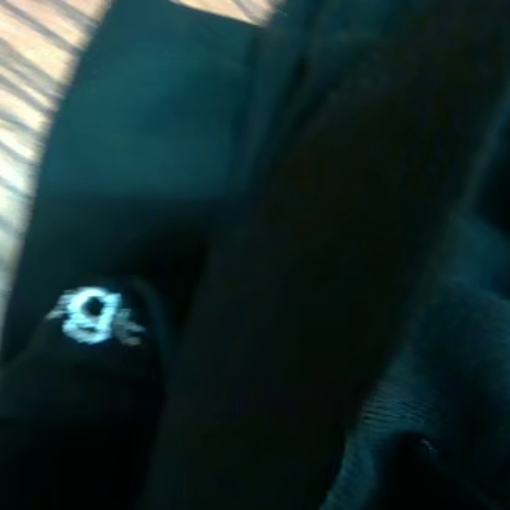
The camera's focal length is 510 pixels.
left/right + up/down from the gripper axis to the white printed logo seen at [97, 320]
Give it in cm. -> Left 2.0 cm, then up 2.1 cm.
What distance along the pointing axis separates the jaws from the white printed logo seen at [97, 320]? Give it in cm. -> Roughly 1.8 cm.
